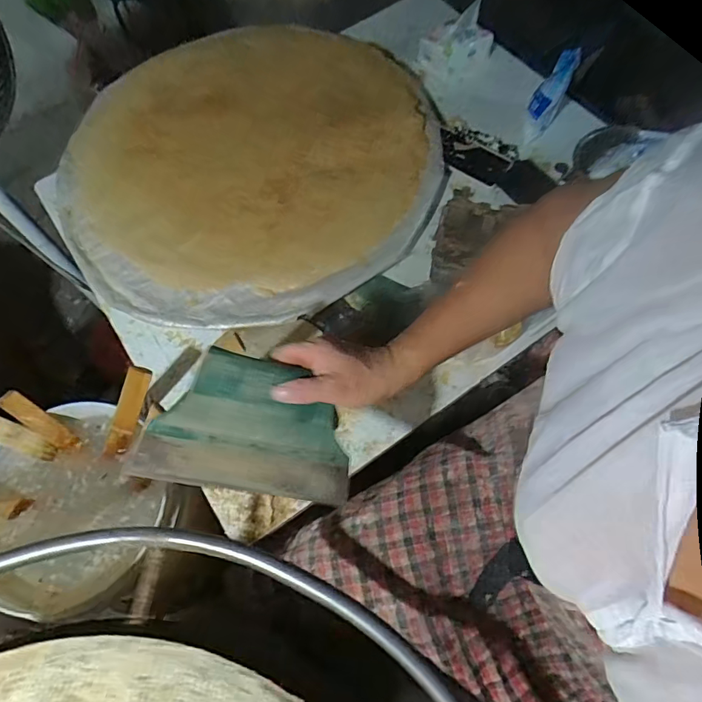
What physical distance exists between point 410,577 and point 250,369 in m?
0.291

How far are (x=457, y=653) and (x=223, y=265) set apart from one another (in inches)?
24.79

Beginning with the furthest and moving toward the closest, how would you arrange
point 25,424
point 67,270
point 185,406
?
point 67,270 → point 25,424 → point 185,406

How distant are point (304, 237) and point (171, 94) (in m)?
0.400

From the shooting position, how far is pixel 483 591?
21.75 inches

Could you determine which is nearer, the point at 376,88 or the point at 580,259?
the point at 580,259

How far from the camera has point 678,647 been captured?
0.255 m

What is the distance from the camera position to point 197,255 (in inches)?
31.46

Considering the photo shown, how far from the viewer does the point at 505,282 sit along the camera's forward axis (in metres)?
0.458

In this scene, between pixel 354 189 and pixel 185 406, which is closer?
pixel 185 406

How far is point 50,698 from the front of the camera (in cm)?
41.4

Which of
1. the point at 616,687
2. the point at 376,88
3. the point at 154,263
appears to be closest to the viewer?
the point at 616,687

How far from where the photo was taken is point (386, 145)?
2.762 ft

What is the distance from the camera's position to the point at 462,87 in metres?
0.945

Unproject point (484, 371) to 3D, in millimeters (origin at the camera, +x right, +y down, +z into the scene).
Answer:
(199, 31, 726)

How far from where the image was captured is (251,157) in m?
0.860

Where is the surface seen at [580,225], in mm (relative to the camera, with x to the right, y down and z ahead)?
(150, -82, 318)

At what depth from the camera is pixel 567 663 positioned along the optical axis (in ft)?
1.699

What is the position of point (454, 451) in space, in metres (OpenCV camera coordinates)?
(0.123, 0.120, 0.578)

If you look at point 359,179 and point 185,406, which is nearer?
point 185,406

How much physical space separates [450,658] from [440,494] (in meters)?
0.170

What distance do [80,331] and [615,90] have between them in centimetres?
171.4

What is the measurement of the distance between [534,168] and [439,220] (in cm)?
22.3
